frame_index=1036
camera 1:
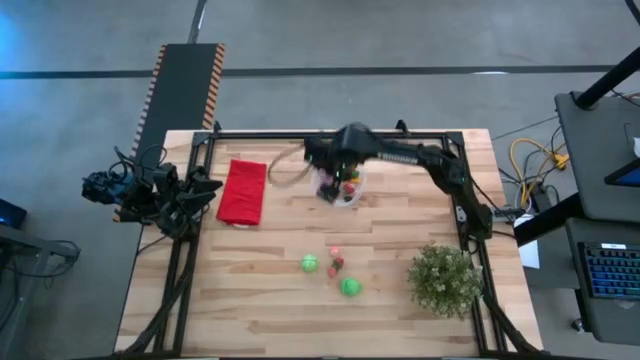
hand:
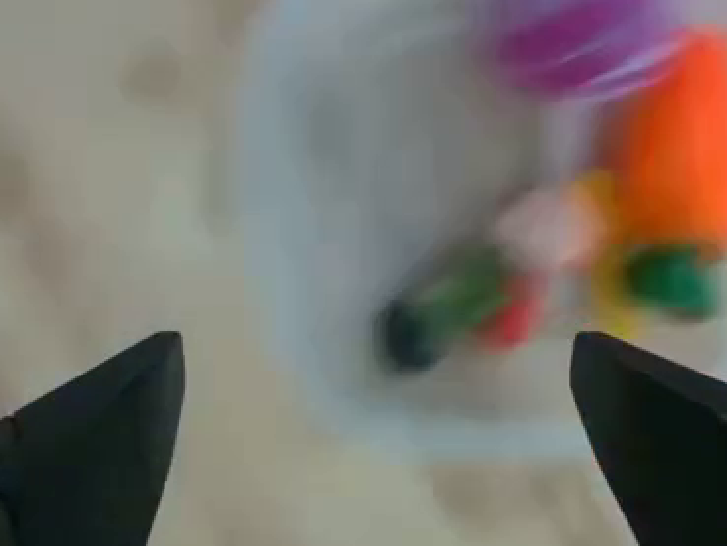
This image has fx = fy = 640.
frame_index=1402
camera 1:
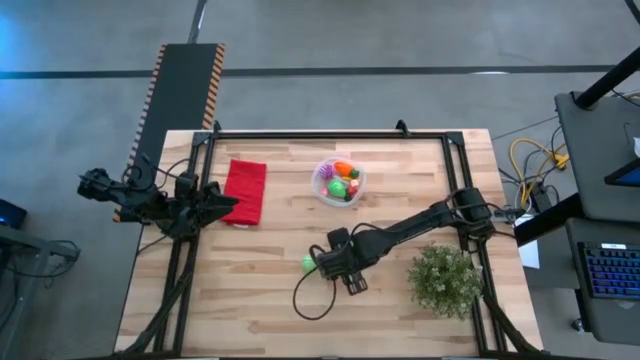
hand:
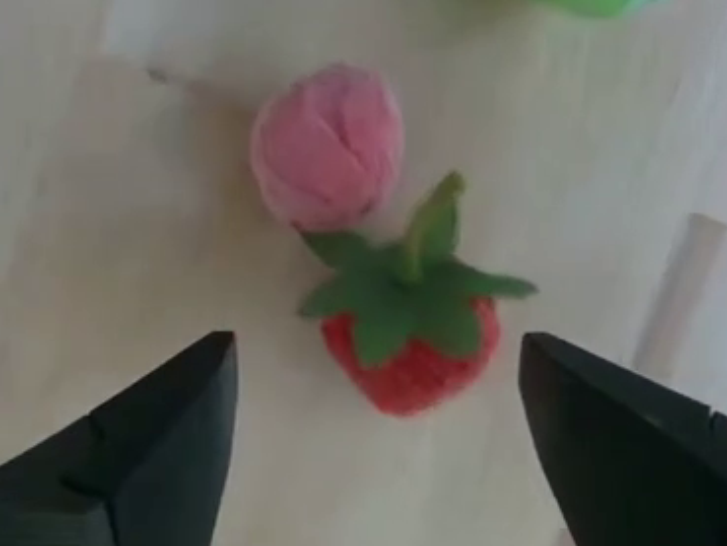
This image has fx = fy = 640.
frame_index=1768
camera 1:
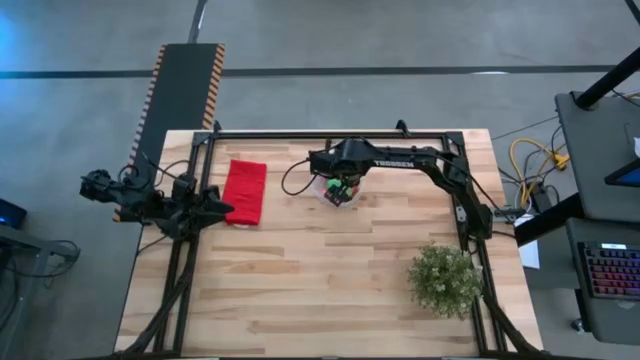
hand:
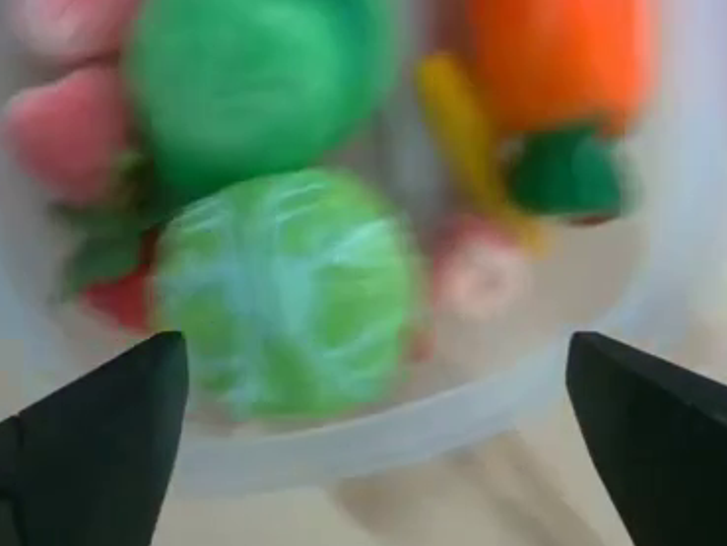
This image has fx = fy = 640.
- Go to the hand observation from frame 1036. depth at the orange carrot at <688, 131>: 0.202 m
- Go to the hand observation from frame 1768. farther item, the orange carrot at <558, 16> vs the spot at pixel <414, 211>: the spot at pixel <414, 211>
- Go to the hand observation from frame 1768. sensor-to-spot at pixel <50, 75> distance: 0.155 m
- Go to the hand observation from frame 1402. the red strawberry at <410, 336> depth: 0.118 m
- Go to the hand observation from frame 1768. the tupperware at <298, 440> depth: 0.203 m
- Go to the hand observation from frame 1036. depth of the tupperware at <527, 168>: 0.229 m
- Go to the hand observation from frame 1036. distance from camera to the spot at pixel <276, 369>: 0.245 m
